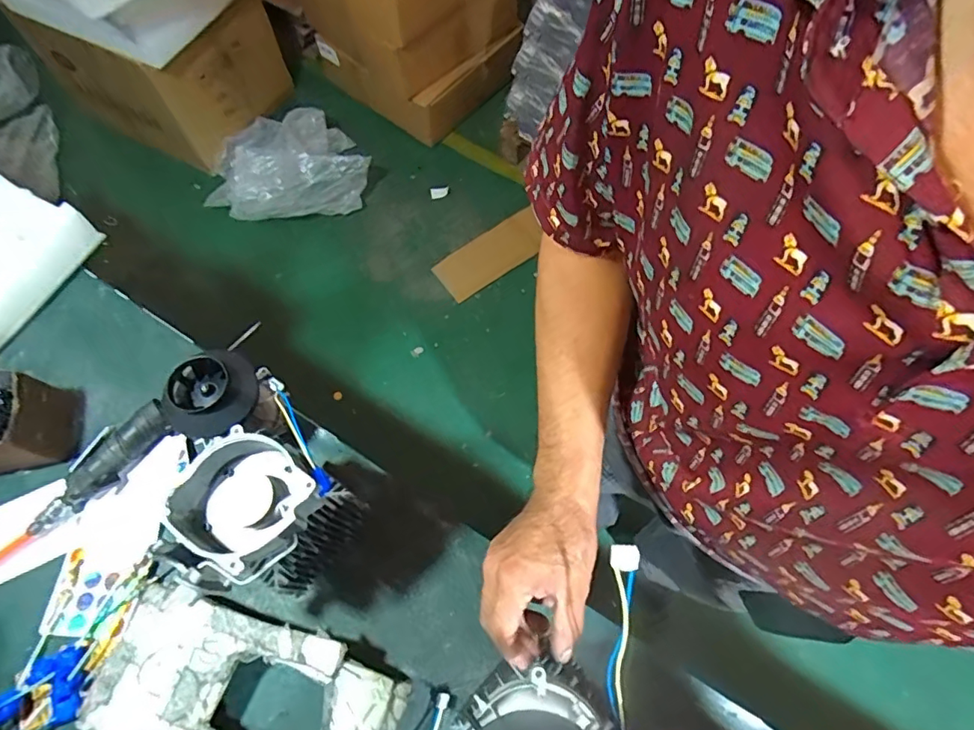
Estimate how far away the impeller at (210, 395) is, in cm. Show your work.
Endpoints: (161, 397), (259, 397)
Real size ≈ 11.4 cm
Size in the image = 259 − 161 = 98 px
Focal length ≈ 530 px
Depth = focal length × real size / size in the image = 530 × 11.4 / 98 = 61.7 cm
